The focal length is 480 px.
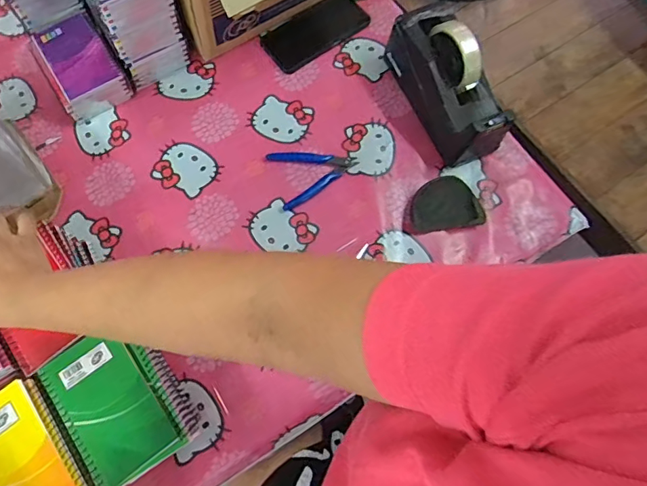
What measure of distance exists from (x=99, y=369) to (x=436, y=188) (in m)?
0.457

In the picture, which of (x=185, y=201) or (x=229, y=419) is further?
(x=185, y=201)

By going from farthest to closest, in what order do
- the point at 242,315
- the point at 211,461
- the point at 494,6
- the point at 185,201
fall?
1. the point at 494,6
2. the point at 185,201
3. the point at 211,461
4. the point at 242,315

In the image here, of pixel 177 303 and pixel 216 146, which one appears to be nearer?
pixel 177 303

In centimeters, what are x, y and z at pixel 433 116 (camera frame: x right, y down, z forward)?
(14.3, -17.0, 64.6)

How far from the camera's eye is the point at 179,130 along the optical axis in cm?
64.6

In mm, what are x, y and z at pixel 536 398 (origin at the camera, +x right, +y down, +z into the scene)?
(85, 62, 217)

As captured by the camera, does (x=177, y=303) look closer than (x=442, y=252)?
Yes

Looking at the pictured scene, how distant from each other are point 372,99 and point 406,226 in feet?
0.650

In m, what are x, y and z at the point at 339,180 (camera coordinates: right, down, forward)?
(0.019, -0.086, 0.649)

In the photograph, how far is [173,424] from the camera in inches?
18.06

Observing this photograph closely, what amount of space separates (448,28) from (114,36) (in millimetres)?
423

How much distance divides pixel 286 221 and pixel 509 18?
0.792 m

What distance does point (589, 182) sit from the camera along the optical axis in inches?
43.35

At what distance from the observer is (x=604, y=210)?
109.8 centimetres

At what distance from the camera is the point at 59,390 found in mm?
448

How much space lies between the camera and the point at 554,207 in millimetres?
678

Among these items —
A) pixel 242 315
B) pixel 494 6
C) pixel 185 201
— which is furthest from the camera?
pixel 494 6

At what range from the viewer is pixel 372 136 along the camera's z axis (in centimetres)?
67.7

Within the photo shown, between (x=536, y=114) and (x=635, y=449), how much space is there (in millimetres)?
1046

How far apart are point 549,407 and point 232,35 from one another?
0.608 meters

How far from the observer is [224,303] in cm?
32.7

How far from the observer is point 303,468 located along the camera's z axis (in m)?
0.608
